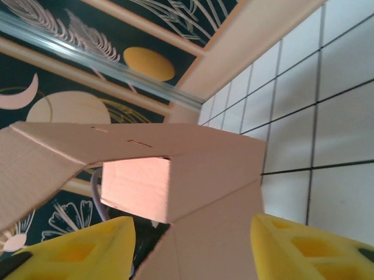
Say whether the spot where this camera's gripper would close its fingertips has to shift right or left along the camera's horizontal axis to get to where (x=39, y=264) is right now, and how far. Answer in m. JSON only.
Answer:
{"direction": "left", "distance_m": 0.040}

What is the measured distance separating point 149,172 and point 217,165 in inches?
2.28

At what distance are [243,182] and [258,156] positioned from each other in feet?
0.128

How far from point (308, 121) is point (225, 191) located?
22.9cm

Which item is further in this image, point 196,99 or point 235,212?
point 196,99

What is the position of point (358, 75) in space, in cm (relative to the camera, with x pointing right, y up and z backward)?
(21.6, 8.5, -28.7)

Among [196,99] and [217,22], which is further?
[196,99]

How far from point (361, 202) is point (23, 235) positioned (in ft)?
2.590

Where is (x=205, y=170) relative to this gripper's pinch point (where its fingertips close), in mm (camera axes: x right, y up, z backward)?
(11, 15, -65)

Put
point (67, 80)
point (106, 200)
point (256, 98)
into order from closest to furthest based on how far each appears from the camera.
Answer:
point (106, 200) < point (256, 98) < point (67, 80)

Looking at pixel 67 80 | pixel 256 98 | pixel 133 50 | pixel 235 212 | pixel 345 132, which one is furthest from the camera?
pixel 67 80

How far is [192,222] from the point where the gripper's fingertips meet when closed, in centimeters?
5.7

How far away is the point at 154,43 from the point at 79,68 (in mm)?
307

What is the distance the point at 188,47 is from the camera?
65.0 cm

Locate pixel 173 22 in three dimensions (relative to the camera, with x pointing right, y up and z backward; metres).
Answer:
(-0.034, 0.302, -0.573)

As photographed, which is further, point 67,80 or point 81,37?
point 67,80

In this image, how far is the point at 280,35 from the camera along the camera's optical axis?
49.8 cm

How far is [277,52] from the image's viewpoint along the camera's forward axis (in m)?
0.484

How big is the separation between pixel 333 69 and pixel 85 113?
0.712 metres

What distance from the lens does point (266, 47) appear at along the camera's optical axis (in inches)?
21.10

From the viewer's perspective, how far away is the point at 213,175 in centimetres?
16.8

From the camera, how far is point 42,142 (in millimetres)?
118

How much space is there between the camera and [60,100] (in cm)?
75.7

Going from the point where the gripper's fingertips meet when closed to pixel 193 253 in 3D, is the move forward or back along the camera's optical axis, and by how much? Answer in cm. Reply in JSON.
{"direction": "forward", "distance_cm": 5.1}

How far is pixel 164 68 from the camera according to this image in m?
0.778

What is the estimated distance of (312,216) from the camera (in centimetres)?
28.1

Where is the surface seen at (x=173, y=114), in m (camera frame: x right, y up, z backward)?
(-0.052, 0.107, -0.885)
